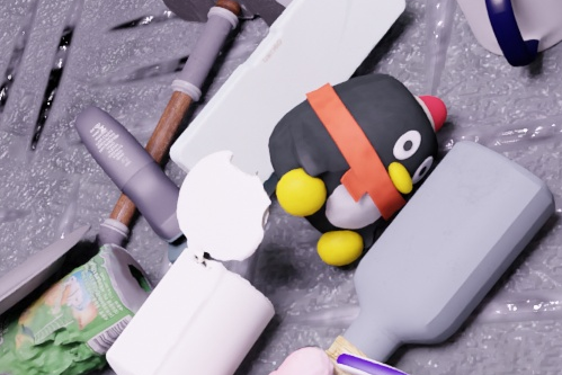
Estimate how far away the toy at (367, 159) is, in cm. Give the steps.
Edge pixels: (442, 100), (317, 250)
Physical size ≈ 12.5 cm
Size in the image = √((442 - 317)² + (250 - 100)²) = 195 px
Focal length ≈ 1030 px
Depth = focal length × physical size / size in the image = 1030 × 12.5 / 195 = 66.0 cm
